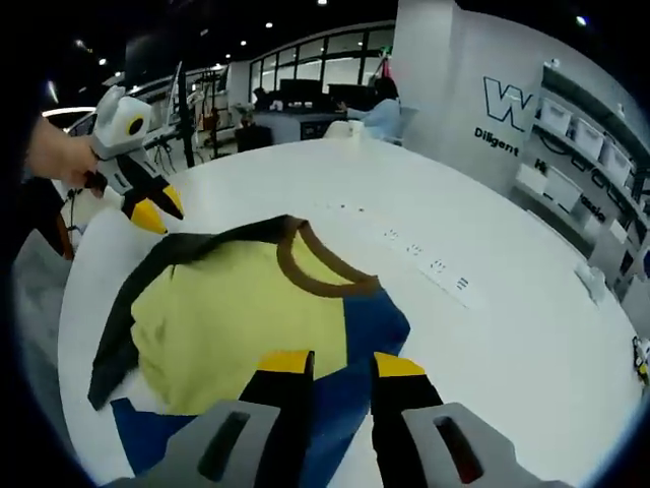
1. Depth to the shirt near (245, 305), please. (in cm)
roughly 19 cm
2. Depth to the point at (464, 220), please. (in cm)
roughly 40 cm
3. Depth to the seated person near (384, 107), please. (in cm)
roughly 163 cm
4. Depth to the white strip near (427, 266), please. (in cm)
roughly 28 cm
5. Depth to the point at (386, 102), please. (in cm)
roughly 160 cm
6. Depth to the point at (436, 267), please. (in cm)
roughly 28 cm
